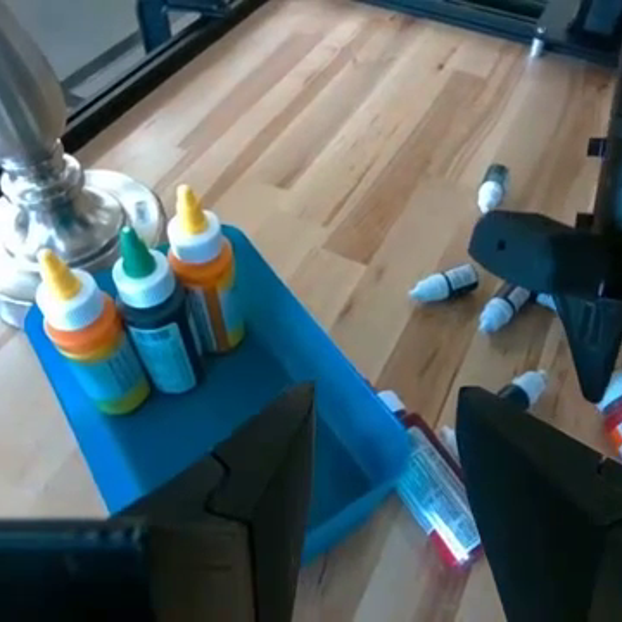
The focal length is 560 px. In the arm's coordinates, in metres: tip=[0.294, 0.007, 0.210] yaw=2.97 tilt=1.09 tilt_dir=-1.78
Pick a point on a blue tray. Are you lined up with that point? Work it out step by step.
Blue tray: pixel (241, 391)
Where the gripper would land, going straight down: below the picture
Offset right in the picture: about -0.058 m
Offset up in the picture: about 0.123 m
Picture right, in the arm's axes = (cos(yaw), sin(yaw)) = (cos(2.97), sin(2.97)) = (-0.985, 0.171)
Picture up, in the arm's axes = (-sin(yaw), cos(yaw)) = (-0.171, -0.985)
Move = offset right * picture right + offset up * picture up = -0.058 * (-0.985, 0.171) + 0.123 * (-0.171, -0.985) = (0.036, -0.131) m
Target = tip + move = (0.294, 0.007) + (0.036, -0.131) = (0.330, -0.124) m
Distance to move = sqrt(0.036^2 + (-0.131)^2) = 0.136 m
Lined up (within 0.02 m)? 0.136 >= 0.02, so no
